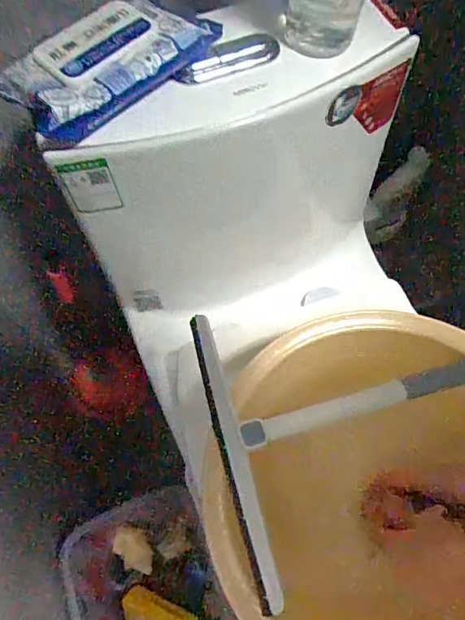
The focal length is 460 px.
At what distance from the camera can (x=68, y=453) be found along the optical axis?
613 millimetres

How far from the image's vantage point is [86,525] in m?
0.606

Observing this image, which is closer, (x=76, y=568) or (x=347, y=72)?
(x=347, y=72)

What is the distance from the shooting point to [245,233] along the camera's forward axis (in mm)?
582

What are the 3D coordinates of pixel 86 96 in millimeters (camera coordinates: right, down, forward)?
(-121, -177, 389)

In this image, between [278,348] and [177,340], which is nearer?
[278,348]

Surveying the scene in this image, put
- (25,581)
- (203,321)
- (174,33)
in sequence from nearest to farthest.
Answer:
1. (174,33)
2. (203,321)
3. (25,581)

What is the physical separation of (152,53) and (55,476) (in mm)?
510

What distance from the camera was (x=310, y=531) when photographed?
0.387m

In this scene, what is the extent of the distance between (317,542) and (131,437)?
0.330m

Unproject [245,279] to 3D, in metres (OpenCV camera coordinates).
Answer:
(0.018, -0.042, 0.644)

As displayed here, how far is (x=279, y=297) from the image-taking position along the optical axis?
680 millimetres

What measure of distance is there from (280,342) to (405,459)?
0.538ft

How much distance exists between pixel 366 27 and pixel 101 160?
0.297 metres

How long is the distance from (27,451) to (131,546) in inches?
7.41

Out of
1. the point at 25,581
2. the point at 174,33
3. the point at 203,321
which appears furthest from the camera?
the point at 25,581

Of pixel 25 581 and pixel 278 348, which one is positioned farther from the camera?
pixel 25 581

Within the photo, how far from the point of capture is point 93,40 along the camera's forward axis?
16.38 inches

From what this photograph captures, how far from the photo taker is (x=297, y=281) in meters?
0.669

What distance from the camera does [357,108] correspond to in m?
0.468

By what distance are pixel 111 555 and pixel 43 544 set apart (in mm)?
88

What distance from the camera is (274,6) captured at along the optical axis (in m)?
0.486

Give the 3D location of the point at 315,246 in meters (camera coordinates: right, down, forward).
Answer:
(0.113, -0.087, 0.636)
